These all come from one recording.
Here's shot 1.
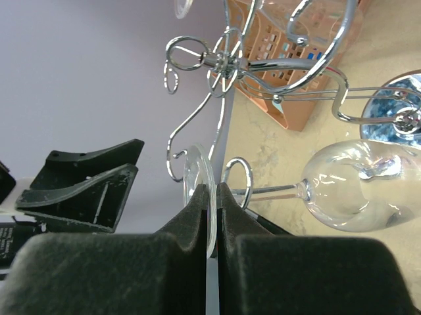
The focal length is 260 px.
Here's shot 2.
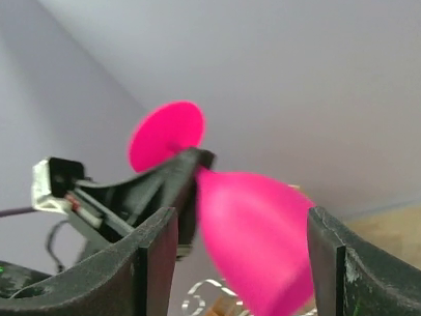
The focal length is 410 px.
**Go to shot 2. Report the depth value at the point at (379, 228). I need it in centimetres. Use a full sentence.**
The point at (379, 228) has a depth from the camera of 86.5 cm.

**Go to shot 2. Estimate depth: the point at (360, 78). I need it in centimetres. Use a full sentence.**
Relative to the camera, the point at (360, 78) sits at a depth of 73.8 cm.

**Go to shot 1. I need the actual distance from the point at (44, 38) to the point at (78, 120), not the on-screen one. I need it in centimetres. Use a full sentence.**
From the point at (44, 38) to the point at (78, 120) it is 20.4 cm.

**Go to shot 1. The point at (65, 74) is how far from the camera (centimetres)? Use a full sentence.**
The range from the camera to the point at (65, 74) is 63.9 cm.

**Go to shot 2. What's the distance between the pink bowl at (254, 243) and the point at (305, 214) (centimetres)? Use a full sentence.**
Taking depth into account, the pink bowl at (254, 243) and the point at (305, 214) are 3.8 cm apart.

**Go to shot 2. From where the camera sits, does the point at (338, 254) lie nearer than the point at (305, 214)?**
Yes.

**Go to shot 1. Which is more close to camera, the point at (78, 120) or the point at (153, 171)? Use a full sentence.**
Of the point at (78, 120) and the point at (153, 171), the lower depth value goes to the point at (78, 120).

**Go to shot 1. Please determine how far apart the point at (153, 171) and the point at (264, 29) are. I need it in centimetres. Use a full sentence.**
The distance separating the point at (153, 171) and the point at (264, 29) is roughly 49.5 cm.

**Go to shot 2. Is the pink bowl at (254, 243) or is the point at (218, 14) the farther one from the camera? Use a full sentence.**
Of the pair the pink bowl at (254, 243) and the point at (218, 14), the one farther out is the point at (218, 14).

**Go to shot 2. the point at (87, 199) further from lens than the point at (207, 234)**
Yes.

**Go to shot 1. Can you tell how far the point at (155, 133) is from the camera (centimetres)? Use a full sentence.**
Along the camera's viewing axis, the point at (155, 133) is 76.2 cm out.

